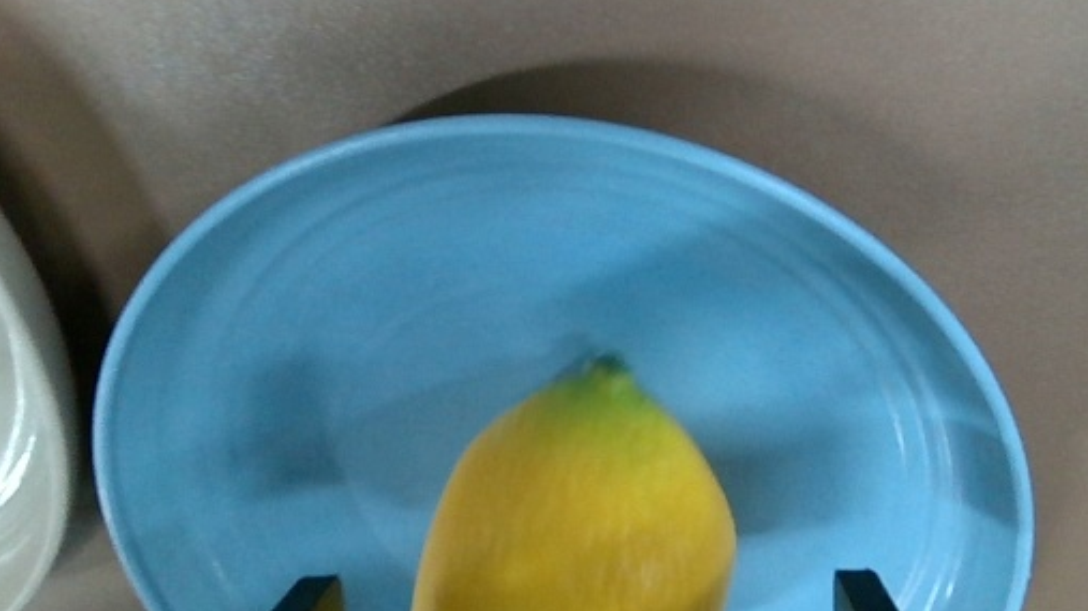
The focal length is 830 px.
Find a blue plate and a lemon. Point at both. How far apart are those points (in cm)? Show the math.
Blue plate: at (320, 344), depth ≈ 19.0 cm
Lemon: at (582, 541), depth ≈ 15.9 cm
Offset across the image ≈ 7.2 cm
Depth offset = 19.0 - 15.9 = 3.1 cm
Total distance = √(offset across the image² + depth offset²) = √(7.2² + 3.1²) = 7.8 cm
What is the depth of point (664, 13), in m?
0.16
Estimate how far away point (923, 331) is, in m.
0.17
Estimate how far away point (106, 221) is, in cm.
19.5
